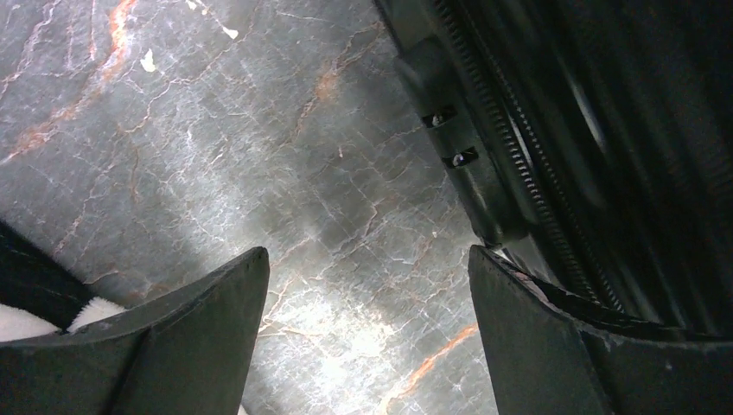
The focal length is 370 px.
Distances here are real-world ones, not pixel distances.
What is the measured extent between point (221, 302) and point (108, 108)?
164 mm

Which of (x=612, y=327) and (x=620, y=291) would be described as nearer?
(x=612, y=327)

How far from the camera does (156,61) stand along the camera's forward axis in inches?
7.87

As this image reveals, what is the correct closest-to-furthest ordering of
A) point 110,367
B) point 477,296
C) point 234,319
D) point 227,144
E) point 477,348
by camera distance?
point 110,367 → point 234,319 → point 477,296 → point 227,144 → point 477,348

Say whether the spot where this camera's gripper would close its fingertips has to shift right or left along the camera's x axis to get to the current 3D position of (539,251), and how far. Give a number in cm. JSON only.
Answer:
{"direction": "right", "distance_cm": 6.3}

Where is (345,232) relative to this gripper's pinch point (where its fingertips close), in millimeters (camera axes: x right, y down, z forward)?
(-14, -5, 68)

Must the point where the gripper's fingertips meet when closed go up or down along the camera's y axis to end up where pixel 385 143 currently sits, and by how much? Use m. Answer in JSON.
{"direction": "up", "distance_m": 0.055}

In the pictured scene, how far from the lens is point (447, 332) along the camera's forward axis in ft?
0.751

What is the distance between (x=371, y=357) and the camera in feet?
0.754

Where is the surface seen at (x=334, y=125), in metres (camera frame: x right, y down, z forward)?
(-0.021, -0.046, 0.208)

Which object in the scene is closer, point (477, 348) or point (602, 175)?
point (602, 175)

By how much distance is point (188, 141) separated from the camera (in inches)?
8.14

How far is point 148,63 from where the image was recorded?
20.0 centimetres

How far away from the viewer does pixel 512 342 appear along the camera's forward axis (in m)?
0.103

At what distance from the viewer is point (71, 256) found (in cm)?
21.4

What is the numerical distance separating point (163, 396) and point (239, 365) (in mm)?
42

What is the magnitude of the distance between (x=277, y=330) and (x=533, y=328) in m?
0.173

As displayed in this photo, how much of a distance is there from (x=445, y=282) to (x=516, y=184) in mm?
107

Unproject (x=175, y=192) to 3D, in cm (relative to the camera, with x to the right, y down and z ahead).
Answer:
(-11.2, -0.9, 21.1)

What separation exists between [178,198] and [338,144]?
96 mm

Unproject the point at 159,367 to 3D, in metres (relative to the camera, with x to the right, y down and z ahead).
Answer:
(-0.042, 0.031, 0.074)

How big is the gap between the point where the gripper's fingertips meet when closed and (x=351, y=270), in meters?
0.075

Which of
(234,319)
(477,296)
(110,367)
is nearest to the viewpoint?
(110,367)

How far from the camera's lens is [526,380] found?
0.093m

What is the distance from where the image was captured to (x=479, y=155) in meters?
0.136

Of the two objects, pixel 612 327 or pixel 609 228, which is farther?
pixel 609 228
